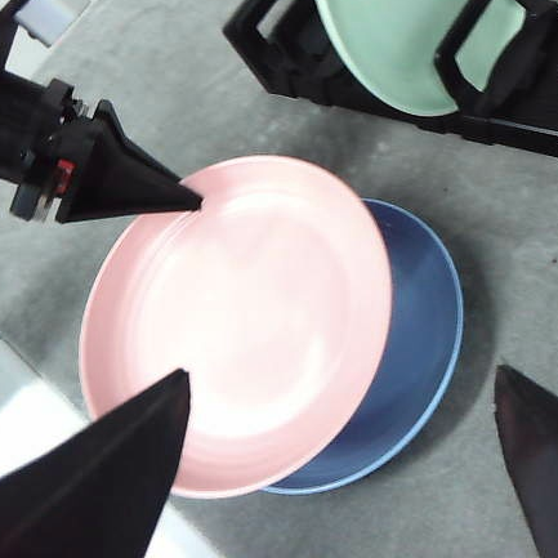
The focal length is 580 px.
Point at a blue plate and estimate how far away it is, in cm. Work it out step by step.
Location: (409, 387)
Edge pixels: (339, 486), (429, 228)
Size in pixels = √((429 - 339)² + (486 - 228)²) = 273 px
Physical size ≈ 16.2 cm
Depth = focal length · physical size / size in pixels = 580 · 16.2 / 273 = 34.4 cm
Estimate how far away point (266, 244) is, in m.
0.362
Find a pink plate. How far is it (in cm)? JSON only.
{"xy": [257, 293], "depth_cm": 35.9}
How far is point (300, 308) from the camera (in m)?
0.343
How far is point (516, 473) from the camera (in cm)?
10.9
